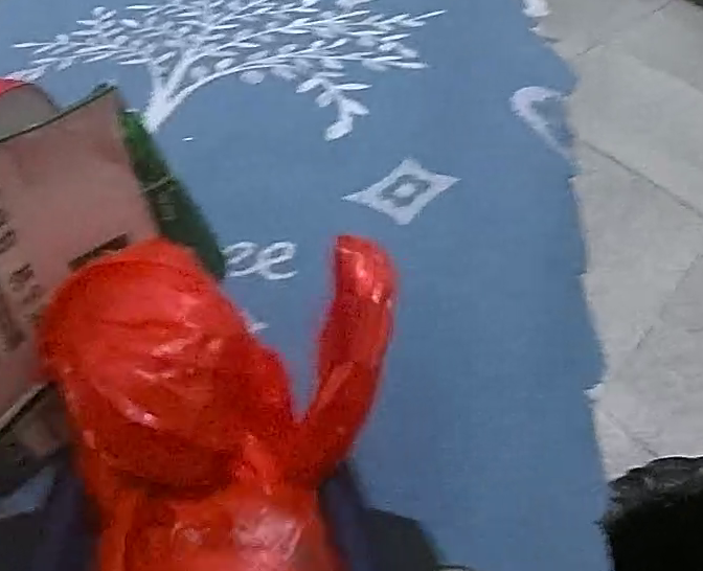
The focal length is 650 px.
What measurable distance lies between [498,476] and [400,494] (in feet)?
0.071

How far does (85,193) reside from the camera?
11.8 cm

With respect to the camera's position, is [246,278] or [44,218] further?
[246,278]

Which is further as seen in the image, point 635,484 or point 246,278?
point 635,484

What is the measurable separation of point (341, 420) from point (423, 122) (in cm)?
14.0

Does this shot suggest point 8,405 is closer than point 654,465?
Yes

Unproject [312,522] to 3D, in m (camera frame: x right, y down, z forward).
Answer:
(-0.005, 0.038, 0.097)

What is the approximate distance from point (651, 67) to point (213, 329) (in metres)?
1.582

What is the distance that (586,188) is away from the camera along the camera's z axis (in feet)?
3.407

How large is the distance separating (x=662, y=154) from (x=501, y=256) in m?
1.136

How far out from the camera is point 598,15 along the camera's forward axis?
5.184ft

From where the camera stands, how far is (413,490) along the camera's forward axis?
127 millimetres

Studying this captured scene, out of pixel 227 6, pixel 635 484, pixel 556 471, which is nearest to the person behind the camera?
pixel 556 471

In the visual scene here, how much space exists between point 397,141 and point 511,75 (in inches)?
2.42

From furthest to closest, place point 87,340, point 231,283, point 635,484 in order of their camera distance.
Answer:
point 635,484, point 231,283, point 87,340

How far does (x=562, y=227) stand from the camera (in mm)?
188

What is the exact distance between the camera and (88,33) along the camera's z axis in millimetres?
297

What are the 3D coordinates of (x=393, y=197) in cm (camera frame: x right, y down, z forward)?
(1.3, -2.6, 19.0)

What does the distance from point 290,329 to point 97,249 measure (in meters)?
0.054

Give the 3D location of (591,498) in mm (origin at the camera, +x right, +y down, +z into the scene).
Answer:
(59, 49, 140)

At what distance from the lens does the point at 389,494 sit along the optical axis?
0.416 ft

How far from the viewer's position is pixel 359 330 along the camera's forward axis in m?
0.106

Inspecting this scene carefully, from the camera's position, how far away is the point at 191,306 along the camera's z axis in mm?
103
